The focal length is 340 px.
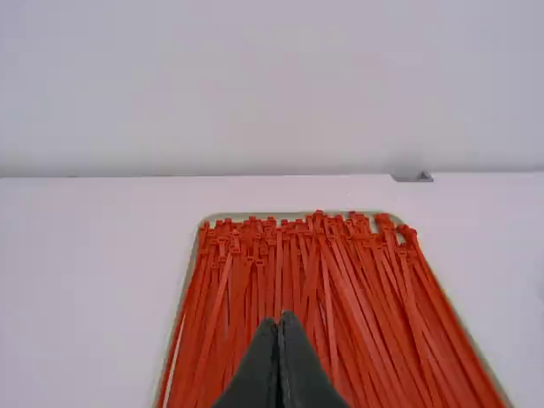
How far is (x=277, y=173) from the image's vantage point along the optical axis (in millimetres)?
595

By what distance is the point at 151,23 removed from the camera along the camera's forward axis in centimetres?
46.9

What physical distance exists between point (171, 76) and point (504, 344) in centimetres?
52.0

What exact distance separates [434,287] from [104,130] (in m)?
0.518

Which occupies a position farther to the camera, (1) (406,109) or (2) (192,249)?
(1) (406,109)

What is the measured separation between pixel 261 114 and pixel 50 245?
0.342m

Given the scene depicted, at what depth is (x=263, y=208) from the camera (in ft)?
1.580

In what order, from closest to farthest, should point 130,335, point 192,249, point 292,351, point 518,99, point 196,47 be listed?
1. point 292,351
2. point 130,335
3. point 192,249
4. point 196,47
5. point 518,99

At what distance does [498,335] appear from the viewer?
30.4cm

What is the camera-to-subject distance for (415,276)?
35.2 centimetres

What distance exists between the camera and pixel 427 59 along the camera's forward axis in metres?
0.507

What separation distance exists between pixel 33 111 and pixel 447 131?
663 millimetres

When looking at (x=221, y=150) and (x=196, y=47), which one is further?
(x=221, y=150)

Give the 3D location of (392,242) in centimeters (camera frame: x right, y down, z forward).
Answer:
(14.2, 4.5, 39.7)

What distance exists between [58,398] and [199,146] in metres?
0.394

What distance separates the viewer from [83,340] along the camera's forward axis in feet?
0.979

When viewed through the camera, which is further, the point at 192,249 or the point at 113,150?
the point at 113,150

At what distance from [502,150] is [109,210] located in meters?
0.652

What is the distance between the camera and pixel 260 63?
19.76 inches

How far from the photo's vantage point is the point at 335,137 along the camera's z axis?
56.5 centimetres

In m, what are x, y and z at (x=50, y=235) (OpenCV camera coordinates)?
(-0.277, 0.039, 0.425)

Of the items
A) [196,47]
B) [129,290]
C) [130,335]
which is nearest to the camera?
[130,335]

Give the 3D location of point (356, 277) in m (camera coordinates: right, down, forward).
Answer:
(0.086, 0.075, 0.344)
